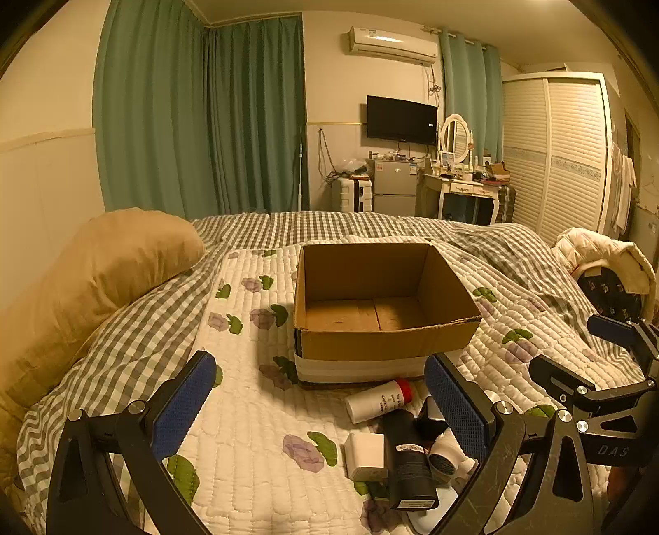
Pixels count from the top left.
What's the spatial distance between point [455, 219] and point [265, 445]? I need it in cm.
273.9cm
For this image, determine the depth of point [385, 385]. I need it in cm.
27.5cm
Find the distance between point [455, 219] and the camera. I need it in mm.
2350mm
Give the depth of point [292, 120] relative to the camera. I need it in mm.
2061mm
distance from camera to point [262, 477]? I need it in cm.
15.2cm
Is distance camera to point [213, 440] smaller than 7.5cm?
no
